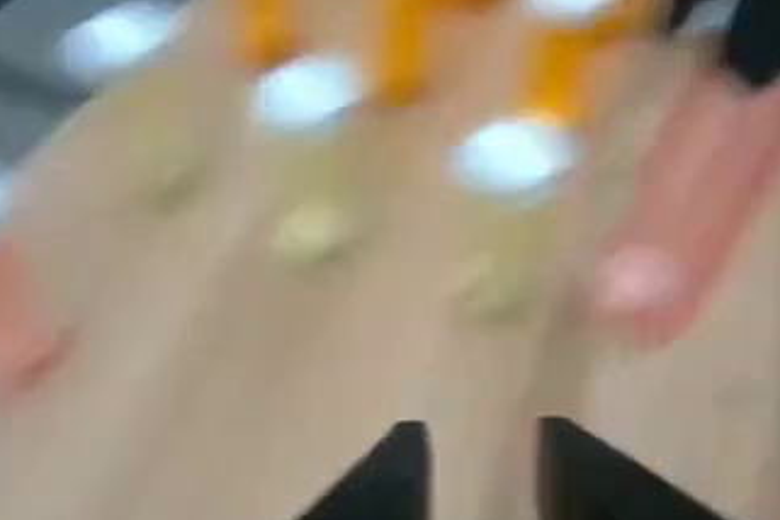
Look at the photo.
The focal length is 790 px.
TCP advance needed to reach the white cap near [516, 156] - 11.2 cm
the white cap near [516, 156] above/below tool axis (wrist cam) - 2.5 cm up
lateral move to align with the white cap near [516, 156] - 1.8 cm to the right
